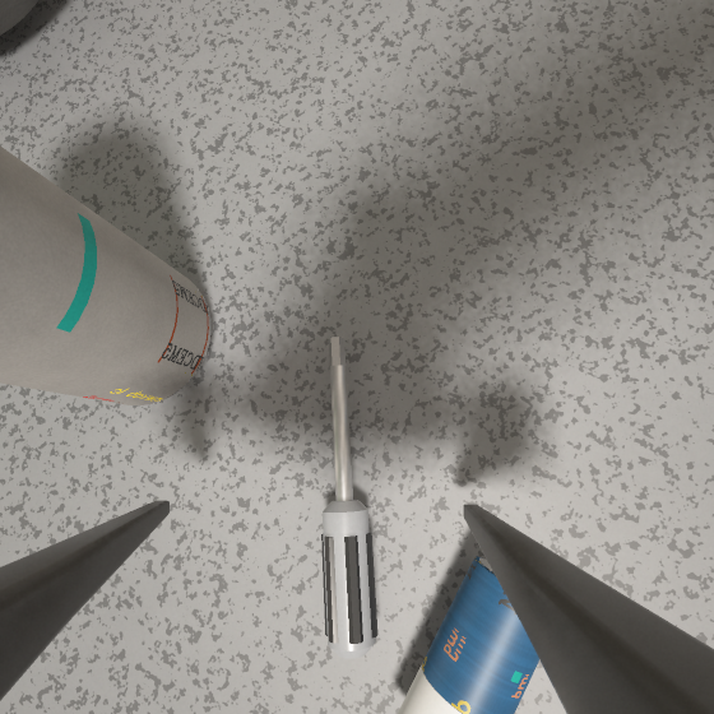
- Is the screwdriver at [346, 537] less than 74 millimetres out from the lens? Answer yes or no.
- No.
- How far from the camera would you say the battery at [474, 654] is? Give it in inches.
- 5.0 inches, roughly.
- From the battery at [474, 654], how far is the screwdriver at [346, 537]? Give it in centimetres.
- Estimated: 4.6 centimetres.
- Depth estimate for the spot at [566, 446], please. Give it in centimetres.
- The depth is 15.8 centimetres.
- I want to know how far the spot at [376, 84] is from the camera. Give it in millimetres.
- The depth is 196 millimetres.
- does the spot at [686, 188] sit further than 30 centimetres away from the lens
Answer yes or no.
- No.
